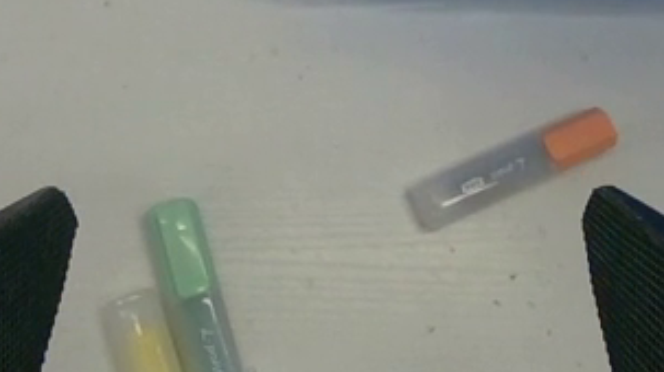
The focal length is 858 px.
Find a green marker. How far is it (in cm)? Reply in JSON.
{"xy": [202, 331], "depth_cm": 36.7}
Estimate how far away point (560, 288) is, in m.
0.426
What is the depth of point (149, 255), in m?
0.385
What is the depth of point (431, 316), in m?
0.406
